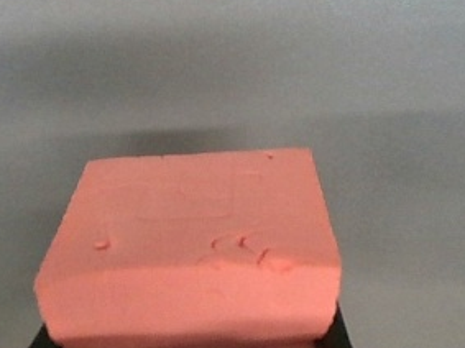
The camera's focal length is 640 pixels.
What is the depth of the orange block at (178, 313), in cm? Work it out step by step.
True size ≈ 5.8 cm
Endpoints: (41, 313), (332, 313)
Size in pixels = 332 - 41 = 291 px
Distance = focal length * true size / size in pixels = 640 * 5.8 / 291 = 12.8 cm
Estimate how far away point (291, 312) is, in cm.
12.7
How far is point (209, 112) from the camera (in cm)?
26.5
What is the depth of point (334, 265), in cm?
12.5
